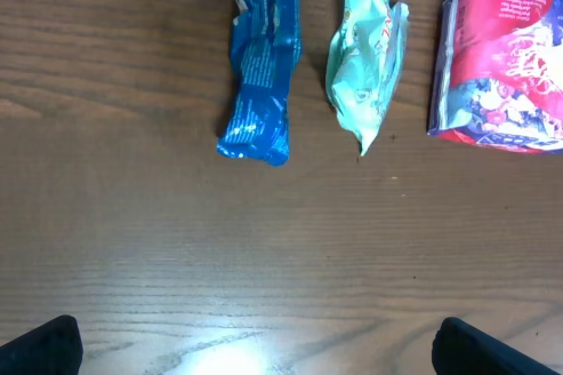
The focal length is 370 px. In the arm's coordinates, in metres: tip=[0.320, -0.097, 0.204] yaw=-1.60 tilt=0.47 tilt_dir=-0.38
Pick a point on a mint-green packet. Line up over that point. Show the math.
Mint-green packet: at (370, 38)
Where the gripper would land: (210, 243)
Gap right in the picture ≈ 0.116 m
Gap up in the picture ≈ 0.158 m
Picture right, in the arm's axes = (cos(yaw), sin(yaw)) = (cos(-1.60), sin(-1.60)) = (-0.029, -1.000)
Picture up, in the arm's axes = (-sin(yaw), cos(yaw)) = (1.000, -0.029)
Move = gap right * picture right + gap up * picture up = 0.116 * (-0.029, -1.000) + 0.158 * (1.000, -0.029) = (0.155, -0.121) m
Goal = tip + move = (0.320, -0.097) + (0.155, -0.121) = (0.475, -0.218) m
Length of the move = sqrt(0.155^2 + (-0.121)^2) = 0.197 m
Already lined up (within 0.02 m)? 0.197 >= 0.02, so no
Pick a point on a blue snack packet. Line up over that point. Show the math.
Blue snack packet: at (266, 32)
Where the gripper would land: (210, 243)
Gap right in the picture ≈ 0.038 m
Gap up in the picture ≈ 0.161 m
Picture right, in the arm's axes = (cos(yaw), sin(yaw)) = (cos(-1.60), sin(-1.60)) = (-0.029, -1.000)
Picture up, in the arm's axes = (-sin(yaw), cos(yaw)) = (1.000, -0.029)
Move = gap right * picture right + gap up * picture up = 0.038 * (-0.029, -1.000) + 0.161 * (1.000, -0.029) = (0.160, -0.043) m
Goal = tip + move = (0.320, -0.097) + (0.160, -0.043) = (0.480, -0.140) m
Length of the move = sqrt(0.160^2 + (-0.043)^2) = 0.166 m
Already lined up (within 0.02 m)? 0.166 >= 0.02, so no
